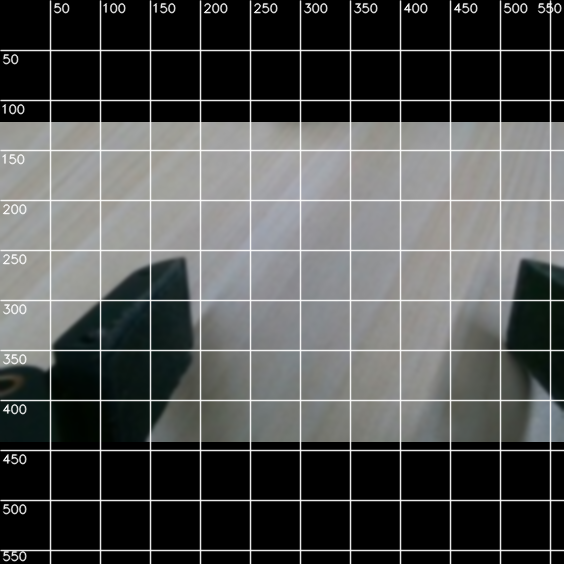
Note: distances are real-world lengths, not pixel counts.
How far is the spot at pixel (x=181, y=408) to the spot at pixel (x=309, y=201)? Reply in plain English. The real-world distance between the spot at pixel (x=181, y=408) and the spot at pixel (x=309, y=201) is approximately 0.066 meters.
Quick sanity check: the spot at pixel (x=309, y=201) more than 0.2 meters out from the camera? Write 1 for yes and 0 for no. 0
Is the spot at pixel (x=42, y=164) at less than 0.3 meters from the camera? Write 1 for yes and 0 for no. 1
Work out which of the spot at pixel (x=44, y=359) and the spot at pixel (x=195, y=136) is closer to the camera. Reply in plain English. From the camera's viewpoint, the closer of the spot at pixel (x=44, y=359) and the spot at pixel (x=195, y=136) is the spot at pixel (x=44, y=359).
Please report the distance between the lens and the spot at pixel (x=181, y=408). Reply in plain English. From the lens, the spot at pixel (x=181, y=408) is about 0.101 meters away.
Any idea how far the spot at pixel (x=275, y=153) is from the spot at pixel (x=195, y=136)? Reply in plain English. The direct distance between the spot at pixel (x=275, y=153) and the spot at pixel (x=195, y=136) works out to 0.028 meters.
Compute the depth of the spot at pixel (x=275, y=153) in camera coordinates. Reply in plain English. The spot at pixel (x=275, y=153) sits 0.131 meters from the camera.
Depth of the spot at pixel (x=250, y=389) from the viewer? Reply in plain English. From where the picture was taken, the spot at pixel (x=250, y=389) is about 0.101 meters away.
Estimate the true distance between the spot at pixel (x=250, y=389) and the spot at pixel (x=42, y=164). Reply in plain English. In the real scene, the spot at pixel (x=250, y=389) and the spot at pixel (x=42, y=164) are separated by 0.099 meters, point to point.
